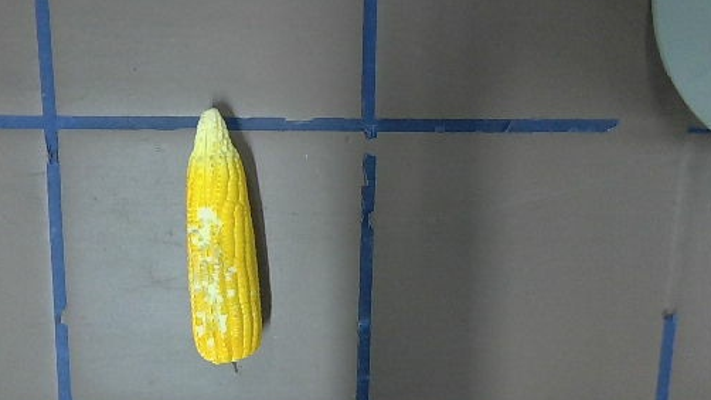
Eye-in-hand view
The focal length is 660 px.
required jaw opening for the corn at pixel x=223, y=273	1.9 in
